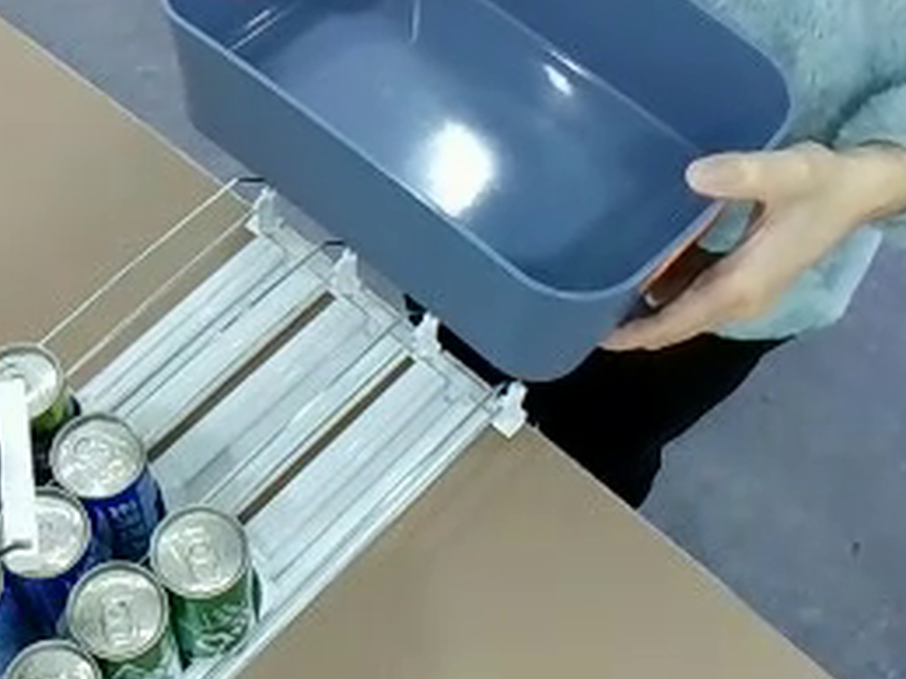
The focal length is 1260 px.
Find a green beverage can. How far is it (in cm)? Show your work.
Location: (117, 607)
Endpoints: (96, 658), (167, 601)
Size in the image = sqrt((167 - 96)**2 + (658 - 601)**2) = 91 px
True size ~ 4.6 cm
Distance from the camera = focal length * true size / size in the image = 1260 * 4.6 / 91 = 63.7 cm
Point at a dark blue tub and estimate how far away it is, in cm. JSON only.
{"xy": [453, 75], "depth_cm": 68.4}
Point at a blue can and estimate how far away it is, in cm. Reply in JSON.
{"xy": [103, 470], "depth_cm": 66.1}
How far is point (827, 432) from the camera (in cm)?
186.4
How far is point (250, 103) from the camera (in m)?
0.61
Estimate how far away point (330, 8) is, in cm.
69.9
